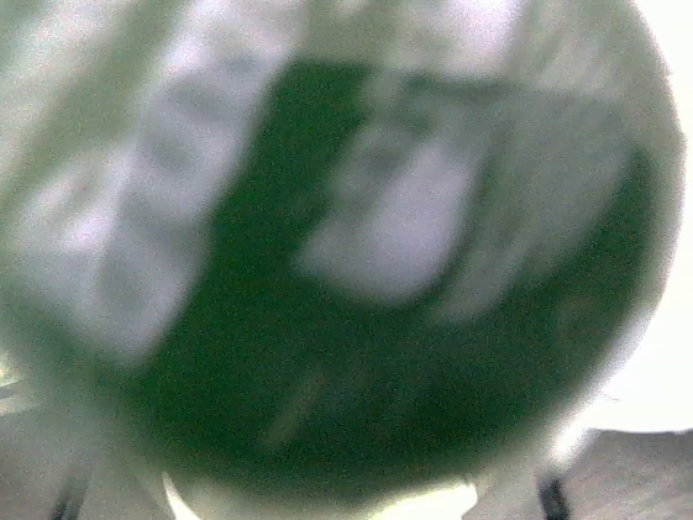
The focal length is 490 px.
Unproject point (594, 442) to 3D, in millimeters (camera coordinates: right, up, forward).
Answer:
(27, -20, 52)

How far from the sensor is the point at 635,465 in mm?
51

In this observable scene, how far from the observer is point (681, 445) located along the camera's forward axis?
46 mm

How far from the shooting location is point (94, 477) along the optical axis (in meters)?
0.076

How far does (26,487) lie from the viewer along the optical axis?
0.195ft

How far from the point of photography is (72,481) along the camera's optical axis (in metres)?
0.070

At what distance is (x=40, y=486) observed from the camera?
62mm

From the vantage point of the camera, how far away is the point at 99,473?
77 mm

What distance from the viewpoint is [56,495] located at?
69mm

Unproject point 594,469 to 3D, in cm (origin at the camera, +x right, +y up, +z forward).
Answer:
(2.7, -2.3, 5.2)

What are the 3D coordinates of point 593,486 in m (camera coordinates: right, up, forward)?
(0.028, -0.026, 0.055)

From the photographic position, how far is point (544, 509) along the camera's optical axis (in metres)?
0.069
